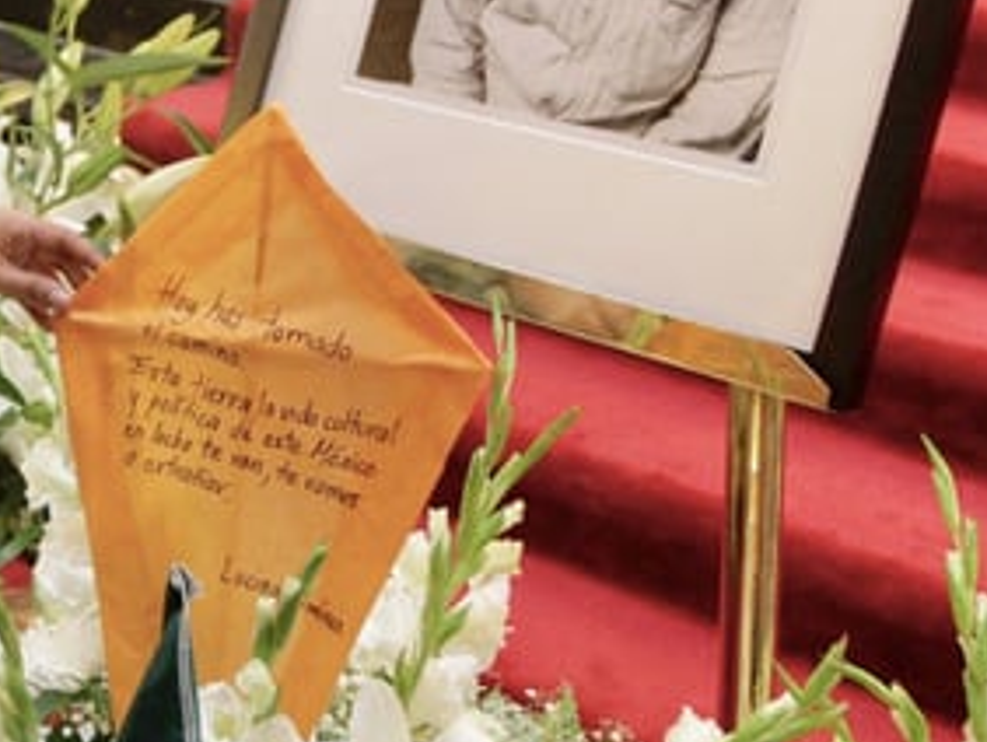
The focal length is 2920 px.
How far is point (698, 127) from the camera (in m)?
1.798
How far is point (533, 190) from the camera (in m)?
1.879
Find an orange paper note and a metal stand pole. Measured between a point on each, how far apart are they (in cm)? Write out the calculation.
Orange paper note: at (257, 411), depth ≈ 172.3 cm
Metal stand pole: at (750, 565), depth ≈ 191.1 cm
Difference in the image plane ≈ 34.9 cm
Depth difference = 191.1 − 172.3 = 18.8 cm
Distance = √(difference in the image plane² + depth difference²) = √(34.9² + 18.8²) = 39.6 cm
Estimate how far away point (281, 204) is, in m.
1.725
